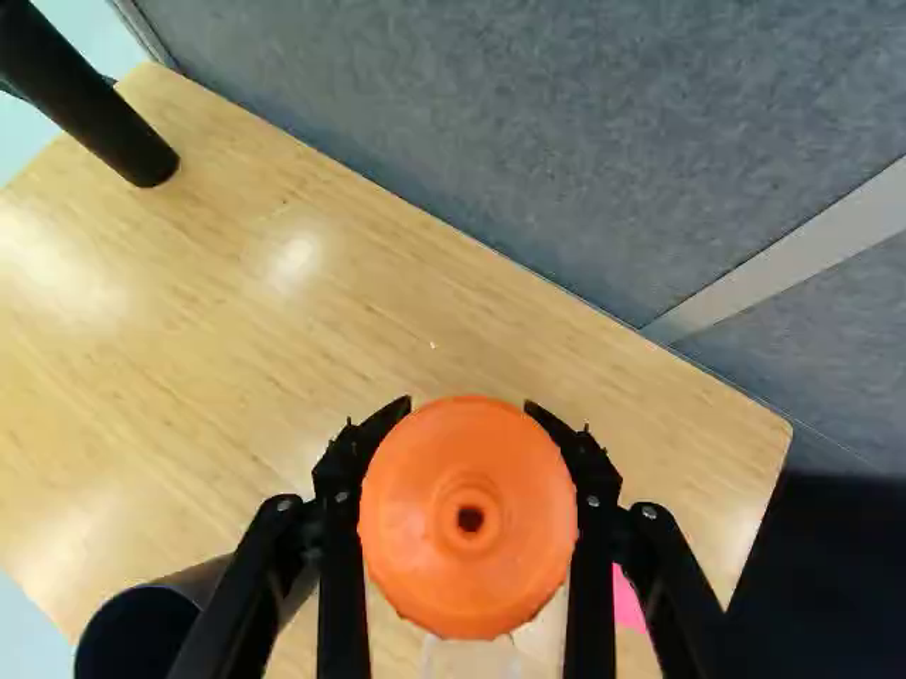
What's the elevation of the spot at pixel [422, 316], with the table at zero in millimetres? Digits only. 0
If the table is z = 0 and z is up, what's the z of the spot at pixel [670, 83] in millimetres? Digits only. 232
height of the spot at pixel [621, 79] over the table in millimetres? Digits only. 221
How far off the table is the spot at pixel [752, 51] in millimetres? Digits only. 264
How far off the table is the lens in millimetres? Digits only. 390
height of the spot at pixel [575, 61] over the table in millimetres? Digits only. 219
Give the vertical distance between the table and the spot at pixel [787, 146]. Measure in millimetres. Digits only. 229
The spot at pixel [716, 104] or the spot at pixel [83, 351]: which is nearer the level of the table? spot at pixel [83, 351]
